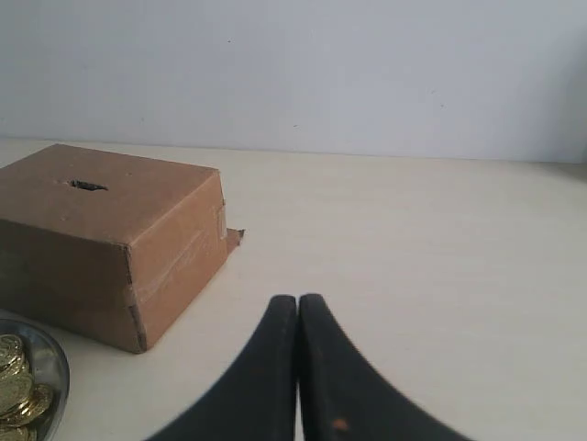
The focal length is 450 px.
Input: In the robot's wrist image, does the tool tip move up or down to aim at the gold coin at pixel [27, 411]? Tell me briefly.
Output: I'd say down.
Input: How far forward of the tool tip is the box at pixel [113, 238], along the tool axis (centimeters)? Tell me briefly.
Output: 19.8 centimeters.
Input: Camera-to-gold coin at pixel [27, 411] range (centimeters)? Tell me briefly.
Output: 31.7 centimeters or so.
